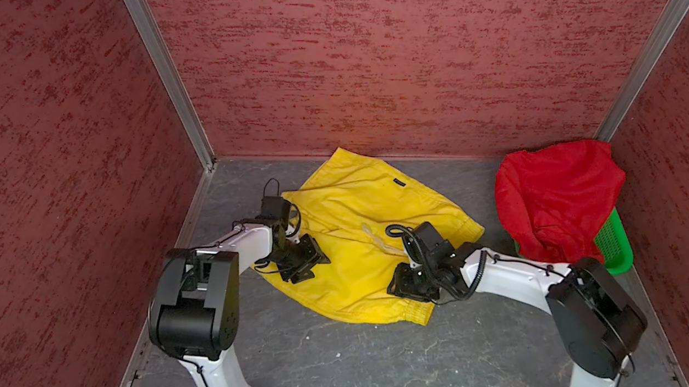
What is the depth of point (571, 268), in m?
0.535
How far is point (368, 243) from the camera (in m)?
1.015
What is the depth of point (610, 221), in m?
0.999
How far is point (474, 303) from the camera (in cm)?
94.2
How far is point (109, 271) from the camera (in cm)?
81.7
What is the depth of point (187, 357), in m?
0.525
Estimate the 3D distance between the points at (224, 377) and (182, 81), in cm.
81.3
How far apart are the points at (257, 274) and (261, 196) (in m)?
0.255
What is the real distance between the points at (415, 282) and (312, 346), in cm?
27.3
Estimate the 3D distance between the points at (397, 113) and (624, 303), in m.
0.771
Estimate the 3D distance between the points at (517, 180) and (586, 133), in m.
0.324
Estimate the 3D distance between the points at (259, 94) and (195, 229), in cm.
41.3
